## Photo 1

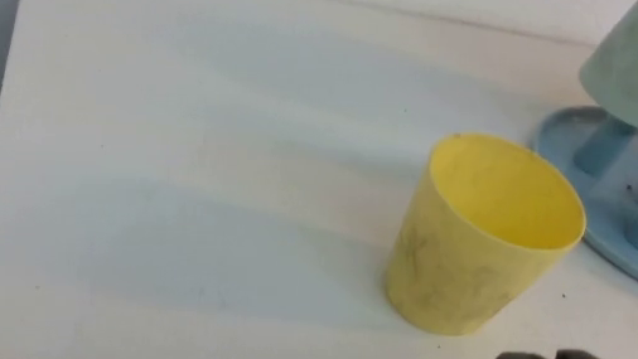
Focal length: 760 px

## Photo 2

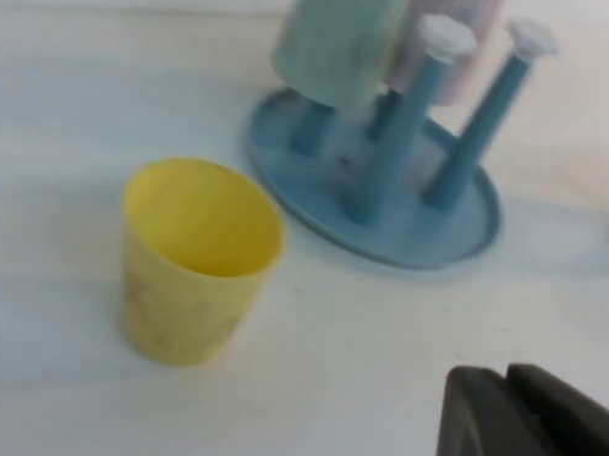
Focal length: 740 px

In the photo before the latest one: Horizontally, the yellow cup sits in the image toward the right.
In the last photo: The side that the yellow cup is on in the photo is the left.
